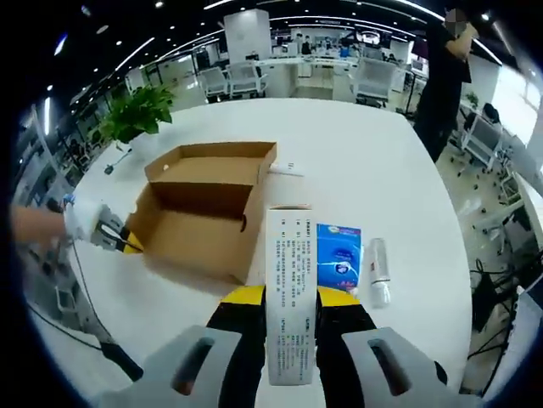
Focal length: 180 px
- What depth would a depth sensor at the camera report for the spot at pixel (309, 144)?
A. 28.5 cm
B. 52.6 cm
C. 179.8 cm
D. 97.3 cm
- B
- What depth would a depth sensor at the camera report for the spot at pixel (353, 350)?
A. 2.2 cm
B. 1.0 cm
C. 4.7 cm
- C
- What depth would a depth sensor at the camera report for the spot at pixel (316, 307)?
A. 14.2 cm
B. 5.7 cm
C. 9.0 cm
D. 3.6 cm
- C
